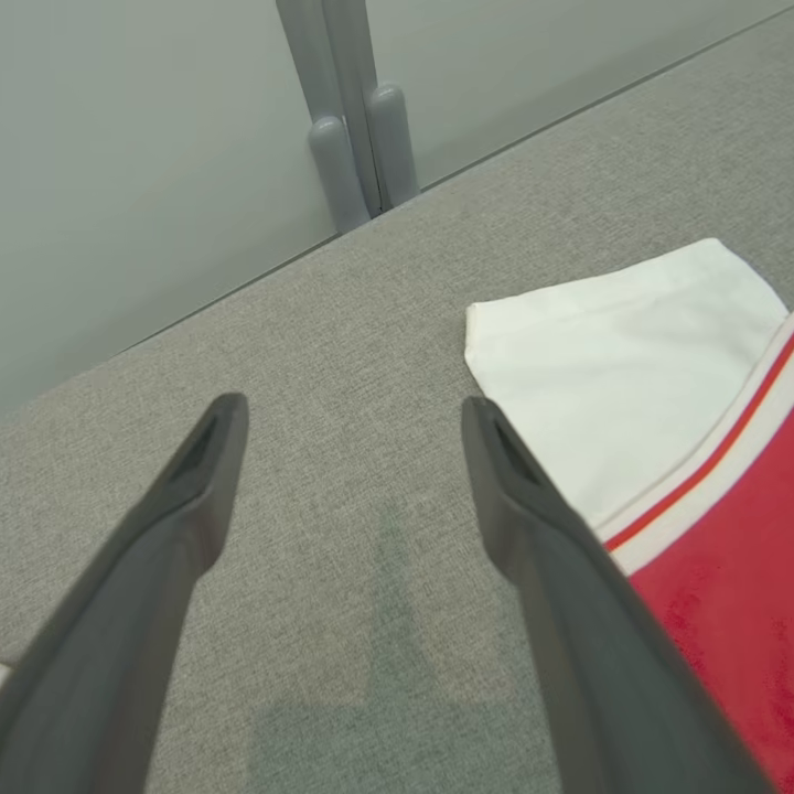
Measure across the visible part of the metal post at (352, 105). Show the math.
True size ≈ 9.8 cm
Opposite edges: (310, 116), (401, 94)
Apparent size = sqrt((401 - 310)^2 + (116 - 94)^2) = 94 px
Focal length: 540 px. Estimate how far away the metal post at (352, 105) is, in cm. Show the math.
Depth = focal length * true size / apparent size = 540 * 9.8 / 94 = 56.3 cm
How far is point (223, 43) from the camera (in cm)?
43.5
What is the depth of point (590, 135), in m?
0.301
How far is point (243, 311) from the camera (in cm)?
29.1
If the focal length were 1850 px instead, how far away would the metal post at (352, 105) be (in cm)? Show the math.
Depth = focal length * true size / apparent size = 1850 * 9.8 / 94 = 192.9 cm
